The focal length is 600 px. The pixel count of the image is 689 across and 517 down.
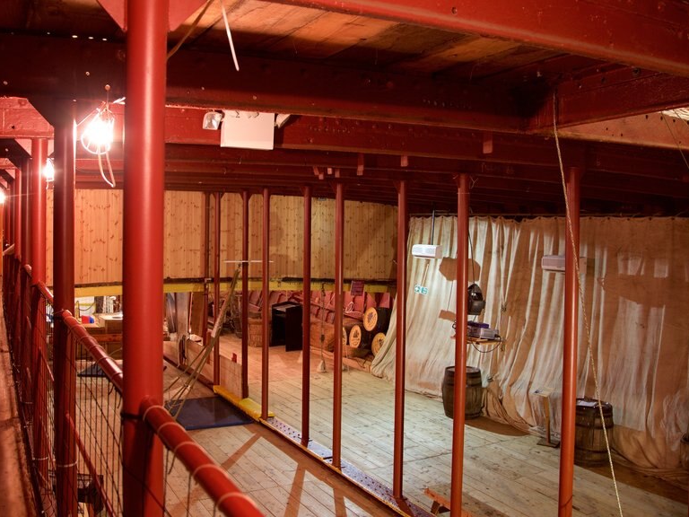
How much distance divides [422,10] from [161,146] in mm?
872

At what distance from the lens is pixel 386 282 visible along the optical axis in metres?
14.5

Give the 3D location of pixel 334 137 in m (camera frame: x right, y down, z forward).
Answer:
(-0.08, -0.91, 4.55)

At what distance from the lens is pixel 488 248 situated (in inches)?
437

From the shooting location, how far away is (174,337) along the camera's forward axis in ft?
52.2

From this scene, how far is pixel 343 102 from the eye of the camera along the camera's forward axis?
10.4 feet

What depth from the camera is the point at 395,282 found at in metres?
14.6

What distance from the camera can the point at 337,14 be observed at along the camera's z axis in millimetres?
2448

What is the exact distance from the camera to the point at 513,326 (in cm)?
1036

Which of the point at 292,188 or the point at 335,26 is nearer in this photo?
the point at 335,26

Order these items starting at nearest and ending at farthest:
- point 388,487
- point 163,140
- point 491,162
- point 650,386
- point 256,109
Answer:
point 163,140 < point 256,109 < point 491,162 < point 388,487 < point 650,386

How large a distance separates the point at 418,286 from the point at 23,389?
908 cm

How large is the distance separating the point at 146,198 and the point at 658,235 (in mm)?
8455

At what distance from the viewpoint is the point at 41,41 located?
8.44ft

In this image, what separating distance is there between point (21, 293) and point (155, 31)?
391cm

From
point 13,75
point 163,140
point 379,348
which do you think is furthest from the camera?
point 379,348

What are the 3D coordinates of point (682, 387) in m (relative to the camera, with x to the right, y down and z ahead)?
(4.29, 1.64, 8.02)

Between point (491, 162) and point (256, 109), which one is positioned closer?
point (256, 109)

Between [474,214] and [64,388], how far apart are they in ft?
31.9

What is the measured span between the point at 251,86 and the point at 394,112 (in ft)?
2.63

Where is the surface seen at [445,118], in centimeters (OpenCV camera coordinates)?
(57, -79, 345)

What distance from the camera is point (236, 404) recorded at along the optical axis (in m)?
10.1
